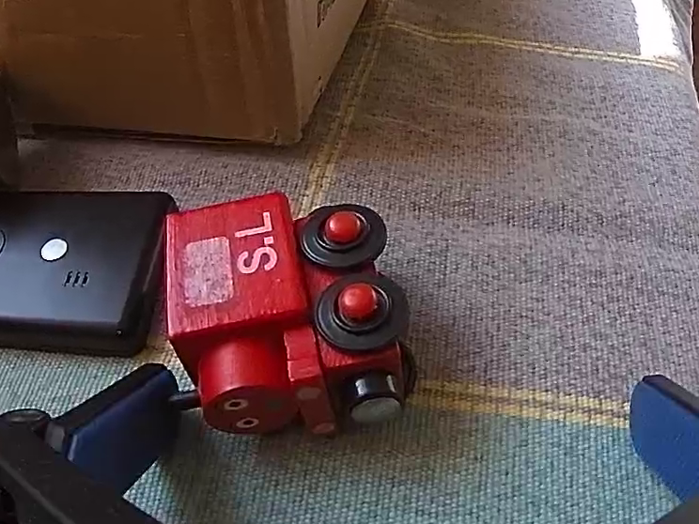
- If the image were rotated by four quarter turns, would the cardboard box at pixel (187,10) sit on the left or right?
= left
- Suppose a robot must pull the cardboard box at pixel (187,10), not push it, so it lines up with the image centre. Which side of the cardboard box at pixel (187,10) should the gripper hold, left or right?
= right
